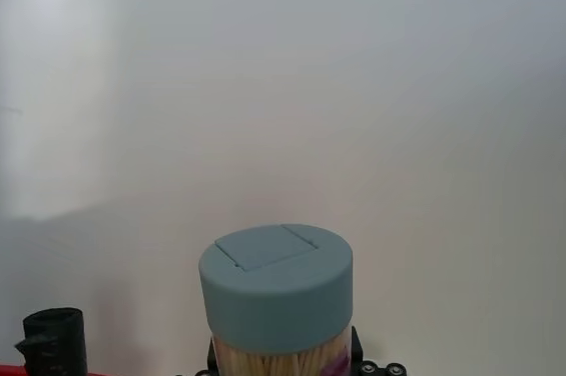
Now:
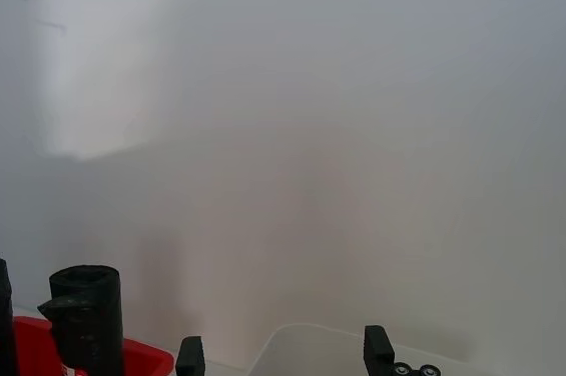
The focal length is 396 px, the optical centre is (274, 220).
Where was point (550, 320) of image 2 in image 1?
[430, 317]
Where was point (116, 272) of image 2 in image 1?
[80, 312]
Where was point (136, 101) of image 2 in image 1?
[87, 168]
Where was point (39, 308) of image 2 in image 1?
[16, 346]
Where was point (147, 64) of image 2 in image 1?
[96, 138]
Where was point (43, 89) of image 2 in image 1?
[2, 162]
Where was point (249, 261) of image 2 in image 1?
[193, 295]
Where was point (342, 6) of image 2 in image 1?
[248, 91]
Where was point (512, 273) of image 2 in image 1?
[398, 283]
